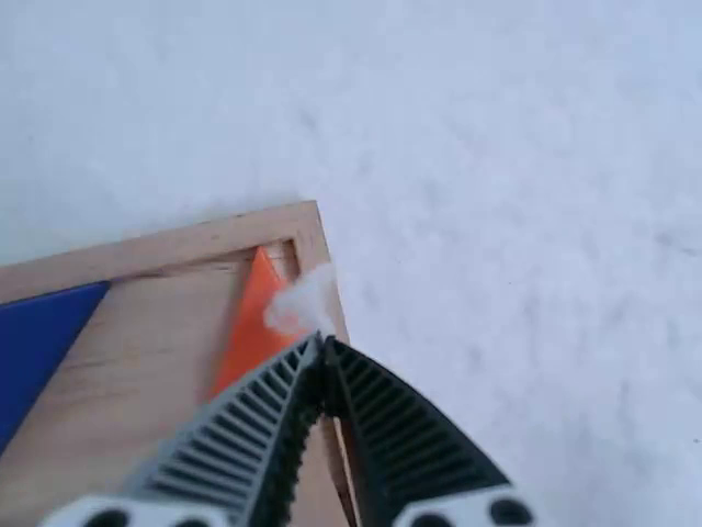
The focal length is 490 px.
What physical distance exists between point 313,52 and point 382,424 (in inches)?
4.98

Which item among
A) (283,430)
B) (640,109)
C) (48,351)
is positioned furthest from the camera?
(640,109)

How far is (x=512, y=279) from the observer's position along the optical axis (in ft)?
0.562

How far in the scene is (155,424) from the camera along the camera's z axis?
0.474 ft

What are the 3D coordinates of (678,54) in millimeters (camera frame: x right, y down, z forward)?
(128, -83, 194)

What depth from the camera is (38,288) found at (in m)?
0.142

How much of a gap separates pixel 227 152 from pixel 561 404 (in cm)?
14.0

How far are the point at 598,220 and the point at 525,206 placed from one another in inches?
1.10

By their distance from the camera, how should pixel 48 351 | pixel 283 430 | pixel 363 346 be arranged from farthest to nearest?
pixel 363 346 > pixel 48 351 > pixel 283 430

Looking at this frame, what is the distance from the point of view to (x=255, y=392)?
106 mm

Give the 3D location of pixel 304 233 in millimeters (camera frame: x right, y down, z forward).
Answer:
(-15, -10, 158)

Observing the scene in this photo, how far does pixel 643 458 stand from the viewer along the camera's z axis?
6.87 inches

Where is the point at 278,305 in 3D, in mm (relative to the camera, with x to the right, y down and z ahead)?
(-22, 12, 150)

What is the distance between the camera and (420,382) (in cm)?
16.2

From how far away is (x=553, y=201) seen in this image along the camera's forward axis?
6.98 inches

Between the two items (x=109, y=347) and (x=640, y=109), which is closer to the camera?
(x=109, y=347)

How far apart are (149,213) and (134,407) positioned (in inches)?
2.27

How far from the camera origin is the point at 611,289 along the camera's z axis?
0.178 m

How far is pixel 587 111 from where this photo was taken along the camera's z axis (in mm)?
184

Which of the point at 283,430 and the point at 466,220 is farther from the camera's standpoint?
the point at 466,220

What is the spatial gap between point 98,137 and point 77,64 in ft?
0.079

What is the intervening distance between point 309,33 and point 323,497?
15.0 centimetres
